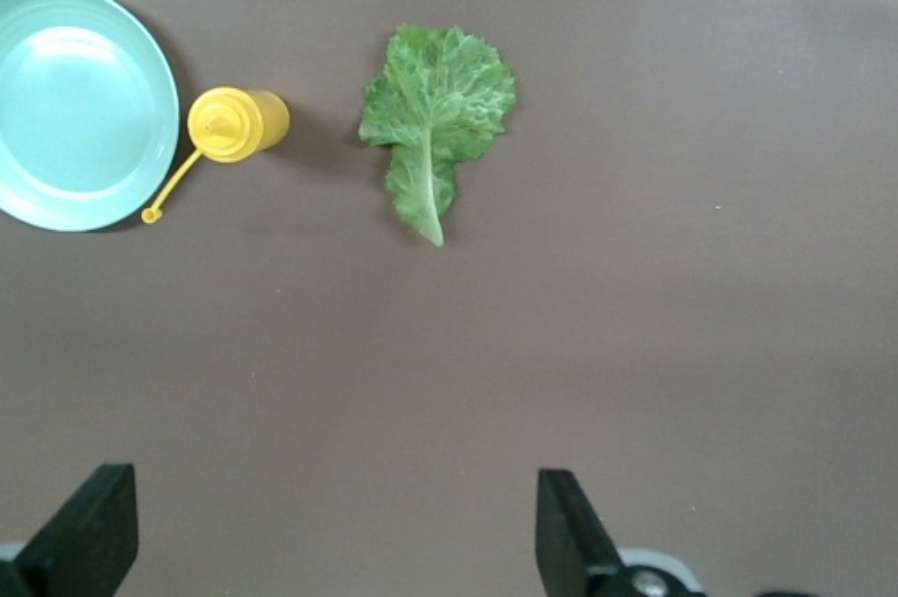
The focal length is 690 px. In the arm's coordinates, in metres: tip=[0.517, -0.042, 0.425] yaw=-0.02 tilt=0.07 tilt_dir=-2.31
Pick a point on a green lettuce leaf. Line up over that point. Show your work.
Green lettuce leaf: pixel (441, 99)
Spot straight below the gripper: (394, 220)
Offset right in the picture ≈ 0.038 m
Offset up in the picture ≈ 0.101 m
Picture right, in the arm's axes = (cos(yaw), sin(yaw)) = (cos(-0.02), sin(-0.02)) = (1.000, -0.020)
Picture up, in the arm's axes = (-sin(yaw), cos(yaw)) = (0.020, 1.000)
Move = offset right × picture right + offset up × picture up = 0.038 × (1.000, -0.020) + 0.101 × (0.020, 1.000) = (0.040, 0.100) m
Target = tip + move = (0.517, -0.042) + (0.040, 0.100) = (0.557, 0.058) m
Length of the move = √(0.040² + 0.100²) = 0.108 m
Lined up to begin with (within 0.02 m)? 0.108 ≥ 0.02, so no
